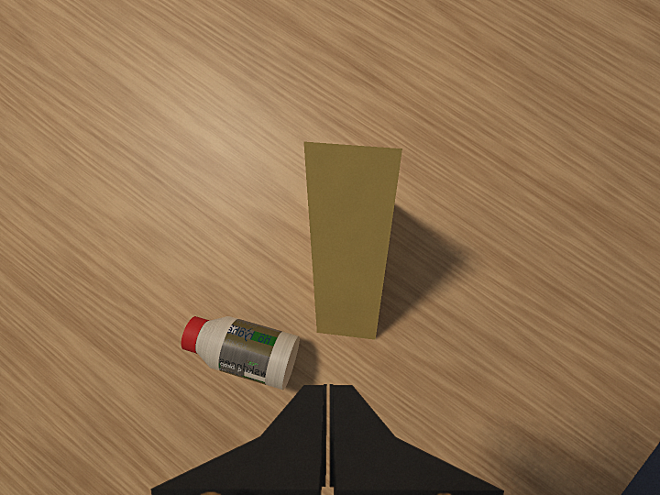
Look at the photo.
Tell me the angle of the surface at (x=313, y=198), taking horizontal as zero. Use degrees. 51°
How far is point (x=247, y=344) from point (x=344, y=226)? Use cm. 13.7 cm
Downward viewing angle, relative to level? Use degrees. 83°
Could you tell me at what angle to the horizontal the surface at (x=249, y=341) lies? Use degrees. 33°
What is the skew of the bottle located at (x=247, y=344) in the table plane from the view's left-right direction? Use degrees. 15°
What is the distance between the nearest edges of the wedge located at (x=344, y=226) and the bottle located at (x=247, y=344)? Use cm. 1.7 cm
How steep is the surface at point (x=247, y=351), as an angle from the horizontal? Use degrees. 12°
